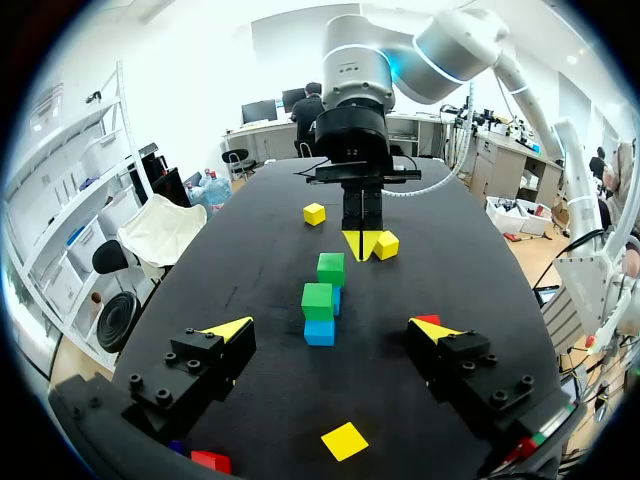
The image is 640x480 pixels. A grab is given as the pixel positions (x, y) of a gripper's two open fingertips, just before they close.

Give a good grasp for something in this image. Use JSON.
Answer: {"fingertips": [[297, 316], [344, 316]]}

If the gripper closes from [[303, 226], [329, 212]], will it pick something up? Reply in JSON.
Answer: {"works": true}

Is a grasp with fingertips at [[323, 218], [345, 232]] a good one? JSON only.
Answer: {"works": false, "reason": "finger_hits_object"}

